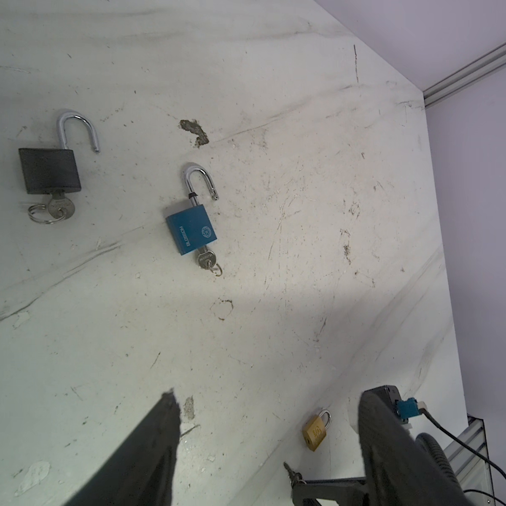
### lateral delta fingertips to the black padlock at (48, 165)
left by 15.7 centimetres

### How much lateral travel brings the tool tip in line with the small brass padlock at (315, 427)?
right by 5.0 centimetres

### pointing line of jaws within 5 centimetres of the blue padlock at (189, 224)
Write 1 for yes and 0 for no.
0

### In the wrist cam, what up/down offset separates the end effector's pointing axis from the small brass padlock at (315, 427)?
down by 22.3 centimetres

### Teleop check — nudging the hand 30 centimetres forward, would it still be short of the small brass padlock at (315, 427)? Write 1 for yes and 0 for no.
0

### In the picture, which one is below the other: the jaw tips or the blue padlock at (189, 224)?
the jaw tips

